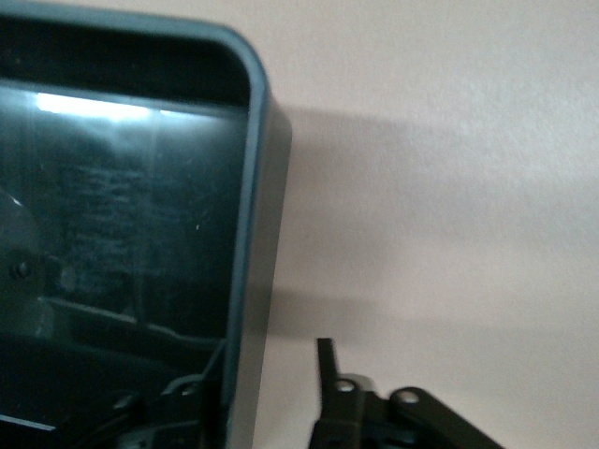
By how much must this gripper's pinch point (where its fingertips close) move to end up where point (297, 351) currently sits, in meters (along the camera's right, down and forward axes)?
(0.008, 0.012, 0.043)

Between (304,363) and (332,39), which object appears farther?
(304,363)

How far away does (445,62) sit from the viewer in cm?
16.7

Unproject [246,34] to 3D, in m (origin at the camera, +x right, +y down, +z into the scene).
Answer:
(-0.027, -0.094, 0.176)

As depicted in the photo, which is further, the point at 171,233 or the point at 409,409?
the point at 171,233

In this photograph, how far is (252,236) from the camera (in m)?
0.095

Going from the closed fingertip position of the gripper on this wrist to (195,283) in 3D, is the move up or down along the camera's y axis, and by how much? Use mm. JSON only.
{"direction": "up", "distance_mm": 27}

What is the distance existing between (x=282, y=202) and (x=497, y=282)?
0.117 metres

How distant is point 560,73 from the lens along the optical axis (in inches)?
6.37

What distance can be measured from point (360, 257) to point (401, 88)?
0.283 ft

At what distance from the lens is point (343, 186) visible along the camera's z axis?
185 mm

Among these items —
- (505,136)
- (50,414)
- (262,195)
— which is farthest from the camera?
(50,414)

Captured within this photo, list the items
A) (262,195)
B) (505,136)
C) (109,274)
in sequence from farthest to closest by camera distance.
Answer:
(109,274)
(505,136)
(262,195)

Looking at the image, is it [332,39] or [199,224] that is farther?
[199,224]

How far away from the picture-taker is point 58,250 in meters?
0.212

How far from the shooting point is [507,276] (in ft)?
0.599

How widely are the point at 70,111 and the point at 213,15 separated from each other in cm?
9.3

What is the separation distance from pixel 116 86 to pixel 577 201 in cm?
22.9

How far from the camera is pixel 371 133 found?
0.178 m

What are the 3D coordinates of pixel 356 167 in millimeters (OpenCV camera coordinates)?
(27, -29, 182)

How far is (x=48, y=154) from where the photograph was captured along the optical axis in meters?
0.200

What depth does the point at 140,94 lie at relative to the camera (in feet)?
0.605

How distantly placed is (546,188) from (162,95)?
0.635 feet

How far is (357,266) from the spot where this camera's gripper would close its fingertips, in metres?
0.062

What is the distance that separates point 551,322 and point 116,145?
0.809 ft

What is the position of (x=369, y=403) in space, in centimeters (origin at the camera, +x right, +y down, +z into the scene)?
(2.1, 5.5, 11.2)

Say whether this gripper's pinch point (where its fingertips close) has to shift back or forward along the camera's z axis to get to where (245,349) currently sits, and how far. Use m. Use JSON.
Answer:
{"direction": "back", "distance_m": 0.046}
